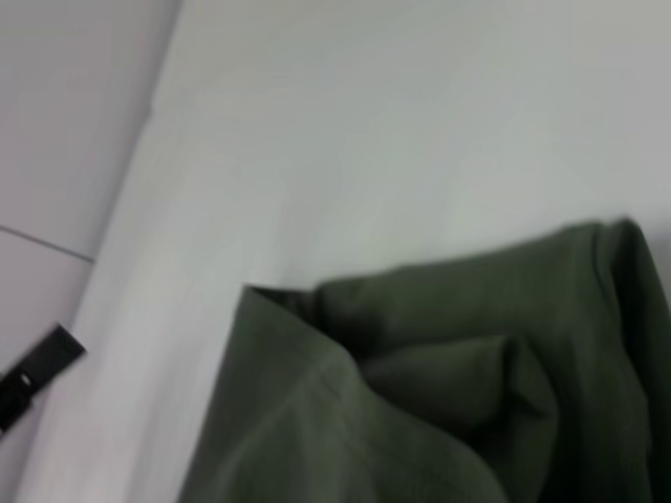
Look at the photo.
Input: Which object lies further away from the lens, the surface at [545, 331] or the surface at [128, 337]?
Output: surface at [128, 337]
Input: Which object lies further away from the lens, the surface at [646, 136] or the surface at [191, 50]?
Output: surface at [191, 50]
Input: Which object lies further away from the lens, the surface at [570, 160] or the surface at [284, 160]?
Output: surface at [284, 160]
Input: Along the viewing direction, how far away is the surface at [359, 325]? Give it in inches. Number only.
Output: 11.9
